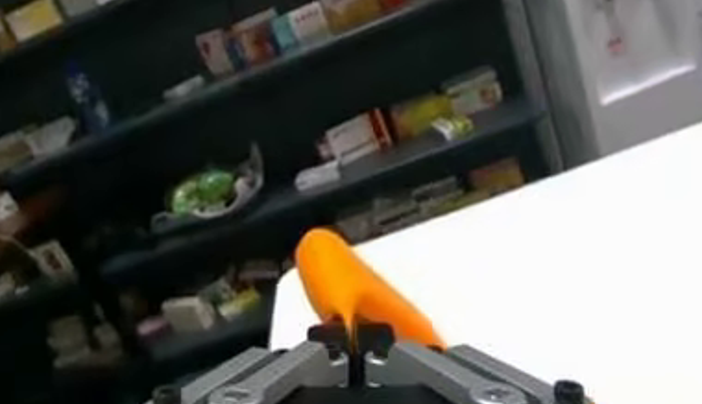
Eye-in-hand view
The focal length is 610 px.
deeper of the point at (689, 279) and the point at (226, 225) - The point at (226, 225)
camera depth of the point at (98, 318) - 2.05 metres
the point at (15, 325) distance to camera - 2.10 metres
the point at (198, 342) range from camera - 1.87 metres
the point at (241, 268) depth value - 2.02 metres
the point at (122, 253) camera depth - 1.86 metres
